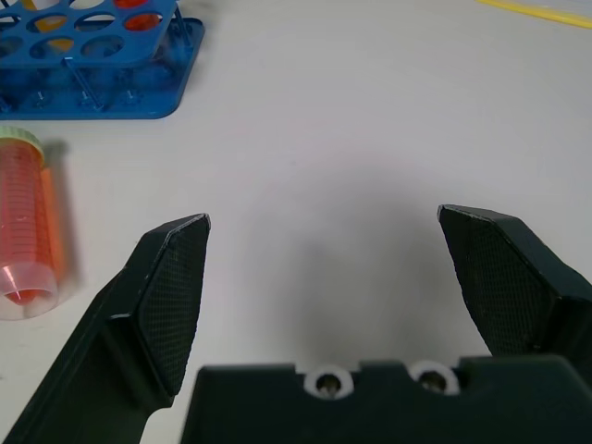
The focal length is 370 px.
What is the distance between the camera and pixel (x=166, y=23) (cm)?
24.8
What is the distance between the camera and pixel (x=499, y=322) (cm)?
7.5
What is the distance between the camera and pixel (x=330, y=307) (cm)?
17.2
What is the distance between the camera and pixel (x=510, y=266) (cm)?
7.1
